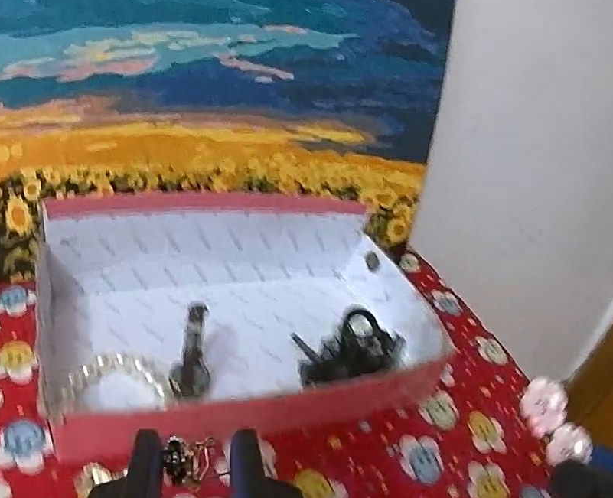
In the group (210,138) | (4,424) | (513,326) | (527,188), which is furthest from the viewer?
(513,326)

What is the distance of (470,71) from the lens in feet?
1.68

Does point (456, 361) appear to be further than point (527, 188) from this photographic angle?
No

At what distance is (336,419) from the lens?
0.30m

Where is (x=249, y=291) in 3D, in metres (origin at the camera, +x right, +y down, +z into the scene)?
(-0.050, 0.037, 0.409)

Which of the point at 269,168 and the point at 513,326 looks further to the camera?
the point at 513,326

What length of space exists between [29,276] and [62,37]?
20.5 cm

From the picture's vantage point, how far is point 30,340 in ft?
0.96

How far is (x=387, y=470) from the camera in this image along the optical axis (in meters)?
0.28

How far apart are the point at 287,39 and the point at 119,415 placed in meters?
0.32

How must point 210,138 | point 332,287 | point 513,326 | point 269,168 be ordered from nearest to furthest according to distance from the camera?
point 210,138 < point 269,168 < point 332,287 < point 513,326

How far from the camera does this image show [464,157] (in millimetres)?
570

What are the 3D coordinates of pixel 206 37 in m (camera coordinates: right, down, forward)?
(-0.069, -0.169, 0.339)

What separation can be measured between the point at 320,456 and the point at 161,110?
27.9 cm

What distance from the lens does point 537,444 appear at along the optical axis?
13.32 inches

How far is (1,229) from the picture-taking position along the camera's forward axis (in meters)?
0.32

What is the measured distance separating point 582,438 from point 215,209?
296 mm

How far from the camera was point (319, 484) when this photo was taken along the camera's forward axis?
261mm

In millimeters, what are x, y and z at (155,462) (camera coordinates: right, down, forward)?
(-33, 49, 95)

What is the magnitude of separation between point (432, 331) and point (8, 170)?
0.35 meters

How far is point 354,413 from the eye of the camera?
30.5 cm

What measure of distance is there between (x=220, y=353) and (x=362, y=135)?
0.24m

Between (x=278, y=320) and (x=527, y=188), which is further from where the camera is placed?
(x=527, y=188)
